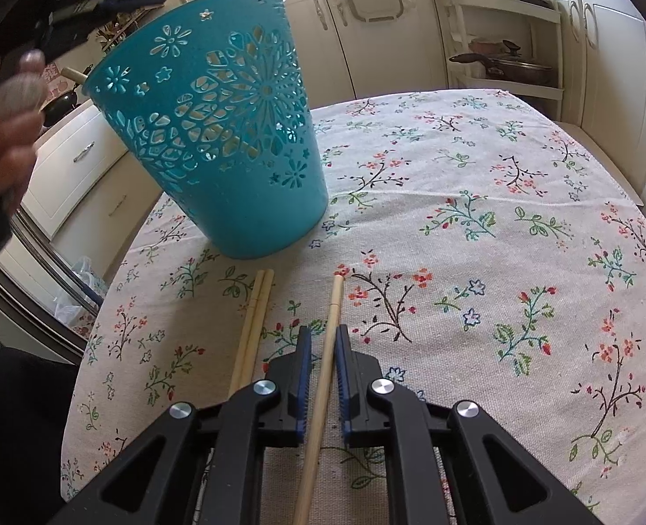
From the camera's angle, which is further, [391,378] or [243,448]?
[391,378]

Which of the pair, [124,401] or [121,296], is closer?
[124,401]

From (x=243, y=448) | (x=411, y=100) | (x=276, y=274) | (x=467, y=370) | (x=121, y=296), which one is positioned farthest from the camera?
(x=411, y=100)

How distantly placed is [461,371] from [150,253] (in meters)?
0.274

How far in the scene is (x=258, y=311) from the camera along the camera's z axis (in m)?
0.152

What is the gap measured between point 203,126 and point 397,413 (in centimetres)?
13.7

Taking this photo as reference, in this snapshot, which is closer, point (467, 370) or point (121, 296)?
point (467, 370)

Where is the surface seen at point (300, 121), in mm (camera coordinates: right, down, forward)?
(-13, -83, 145)

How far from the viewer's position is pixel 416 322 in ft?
0.405

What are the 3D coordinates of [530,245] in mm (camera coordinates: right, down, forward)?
(123, -11, 127)

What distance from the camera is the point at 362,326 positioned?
0.430ft

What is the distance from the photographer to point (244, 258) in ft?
0.608

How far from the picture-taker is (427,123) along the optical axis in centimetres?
24.5

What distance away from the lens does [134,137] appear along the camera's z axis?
104mm

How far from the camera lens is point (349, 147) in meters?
0.248

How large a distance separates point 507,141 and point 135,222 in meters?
1.491

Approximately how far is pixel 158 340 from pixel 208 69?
170mm

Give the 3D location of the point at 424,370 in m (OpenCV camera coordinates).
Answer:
(0.045, 0.047, 0.107)

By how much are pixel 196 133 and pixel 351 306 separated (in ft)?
0.383

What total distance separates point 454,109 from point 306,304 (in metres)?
0.282

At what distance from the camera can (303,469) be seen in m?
0.089

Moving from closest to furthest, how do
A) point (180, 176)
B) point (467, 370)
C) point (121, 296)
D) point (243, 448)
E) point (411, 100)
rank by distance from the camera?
1. point (243, 448)
2. point (467, 370)
3. point (180, 176)
4. point (121, 296)
5. point (411, 100)

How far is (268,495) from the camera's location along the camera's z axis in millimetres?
85
